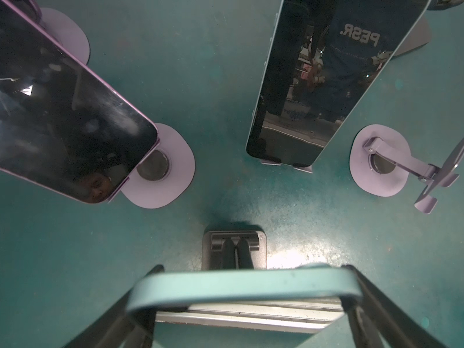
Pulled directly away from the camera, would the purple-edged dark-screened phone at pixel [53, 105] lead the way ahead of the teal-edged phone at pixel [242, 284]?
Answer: Yes.
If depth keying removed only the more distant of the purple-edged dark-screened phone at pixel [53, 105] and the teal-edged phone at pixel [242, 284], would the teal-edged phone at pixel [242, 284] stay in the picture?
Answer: Yes.
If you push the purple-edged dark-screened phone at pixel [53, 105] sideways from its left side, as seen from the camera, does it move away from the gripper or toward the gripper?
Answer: Toward the gripper.
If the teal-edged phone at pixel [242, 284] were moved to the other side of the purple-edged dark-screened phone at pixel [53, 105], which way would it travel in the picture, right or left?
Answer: Left.
